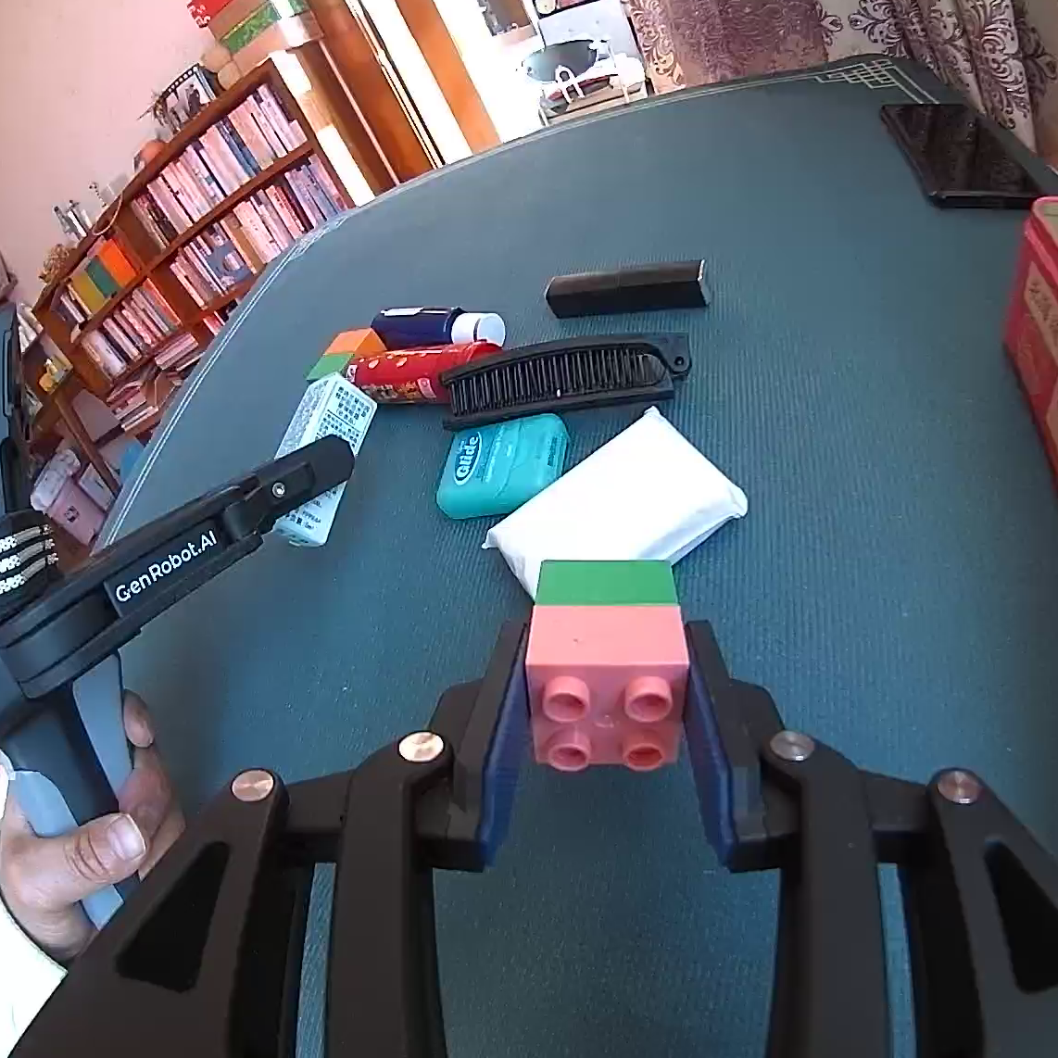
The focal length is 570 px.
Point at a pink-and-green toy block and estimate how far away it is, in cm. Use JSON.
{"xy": [604, 677], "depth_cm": 10.1}
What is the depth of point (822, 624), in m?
0.152
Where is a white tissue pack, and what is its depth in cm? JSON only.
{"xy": [623, 499], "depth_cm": 18.2}
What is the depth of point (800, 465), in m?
0.185
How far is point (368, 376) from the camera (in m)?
0.265
